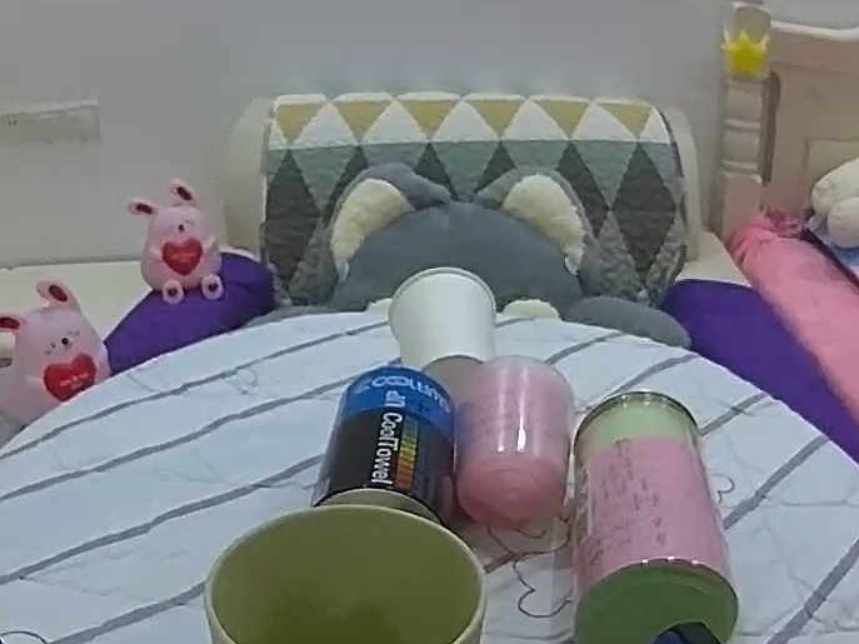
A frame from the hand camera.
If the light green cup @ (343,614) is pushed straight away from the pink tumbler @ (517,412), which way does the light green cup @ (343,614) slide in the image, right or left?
left

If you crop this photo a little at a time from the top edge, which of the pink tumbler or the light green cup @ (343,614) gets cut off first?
the pink tumbler

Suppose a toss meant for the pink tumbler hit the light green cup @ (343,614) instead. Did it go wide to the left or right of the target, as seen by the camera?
left

